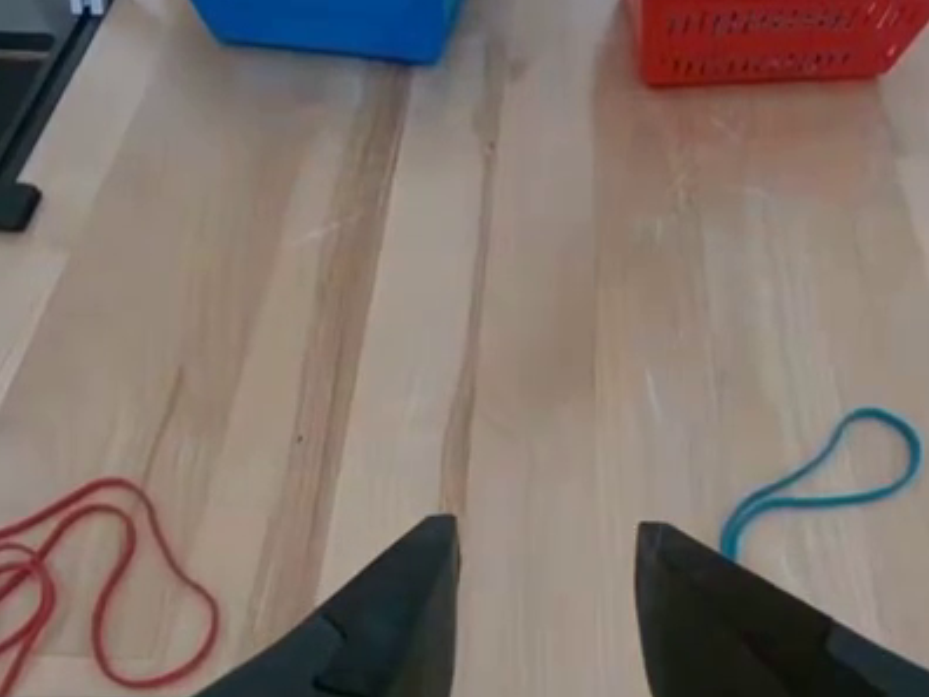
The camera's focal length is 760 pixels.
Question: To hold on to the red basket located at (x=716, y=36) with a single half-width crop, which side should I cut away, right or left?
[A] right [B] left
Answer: [B] left

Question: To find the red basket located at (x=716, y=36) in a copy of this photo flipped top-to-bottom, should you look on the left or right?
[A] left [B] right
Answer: [B] right

